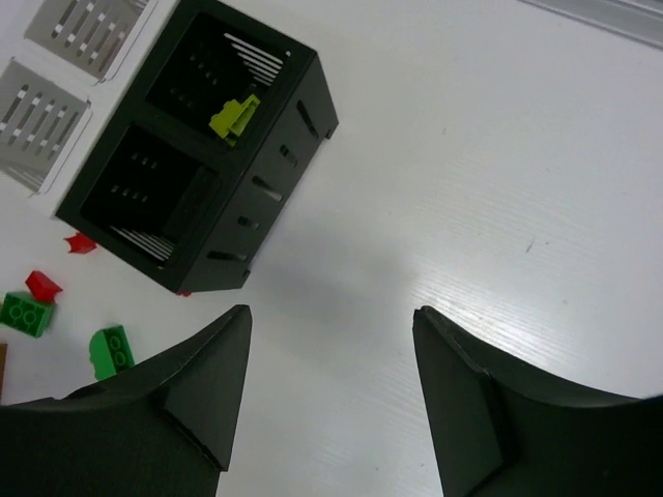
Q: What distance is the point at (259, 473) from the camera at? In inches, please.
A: 15.2
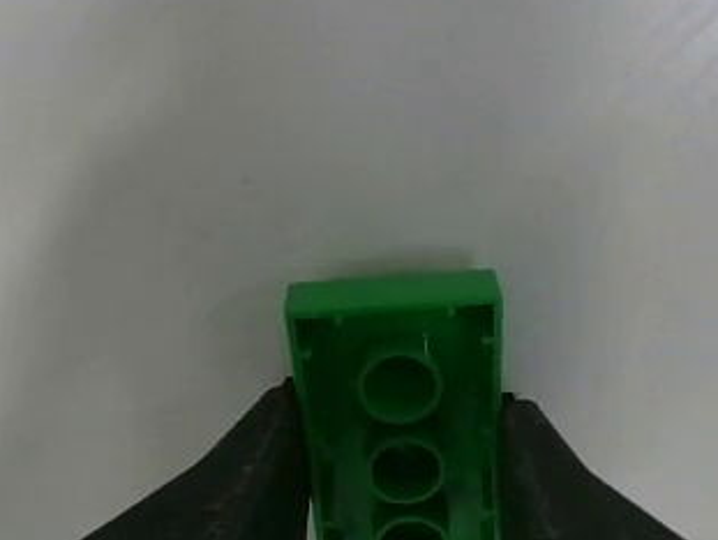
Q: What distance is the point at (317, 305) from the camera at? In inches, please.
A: 5.3
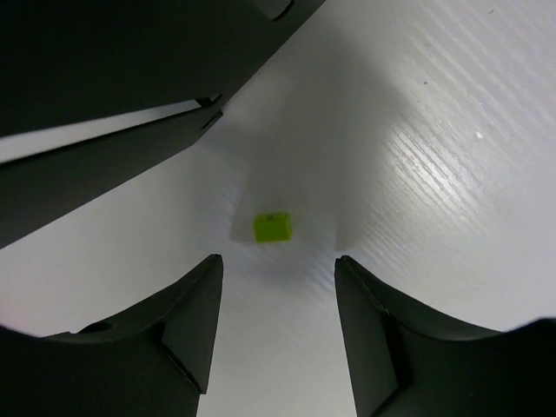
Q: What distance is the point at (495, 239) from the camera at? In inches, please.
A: 5.8
